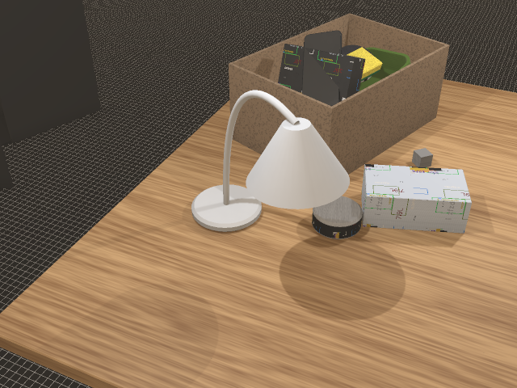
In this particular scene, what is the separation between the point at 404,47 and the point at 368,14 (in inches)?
106.63

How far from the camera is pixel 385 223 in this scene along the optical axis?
42.41 inches

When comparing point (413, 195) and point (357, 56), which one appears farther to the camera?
point (357, 56)

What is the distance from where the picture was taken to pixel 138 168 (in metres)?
2.545

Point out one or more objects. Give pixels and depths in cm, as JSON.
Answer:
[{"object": "block", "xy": [422, 158], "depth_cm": 121.6}, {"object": "box", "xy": [415, 198], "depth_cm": 104.2}]

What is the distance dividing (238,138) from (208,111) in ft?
5.415

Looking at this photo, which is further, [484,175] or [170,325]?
[484,175]

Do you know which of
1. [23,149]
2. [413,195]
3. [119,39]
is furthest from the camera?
[119,39]

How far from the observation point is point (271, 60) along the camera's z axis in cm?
130.2

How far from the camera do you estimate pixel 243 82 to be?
1.215m

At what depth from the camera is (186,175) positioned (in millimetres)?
1214

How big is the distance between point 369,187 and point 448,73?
2.397m

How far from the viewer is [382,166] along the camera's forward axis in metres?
1.119

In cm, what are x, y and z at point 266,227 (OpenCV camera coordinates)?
(1.5, 5.8, 108.7)

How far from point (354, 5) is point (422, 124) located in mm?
2910

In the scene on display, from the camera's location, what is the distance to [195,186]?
3.891 feet

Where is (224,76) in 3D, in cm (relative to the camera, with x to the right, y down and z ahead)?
(-17.6, -60.3, 322.4)

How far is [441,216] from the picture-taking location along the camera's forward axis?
3.462 feet
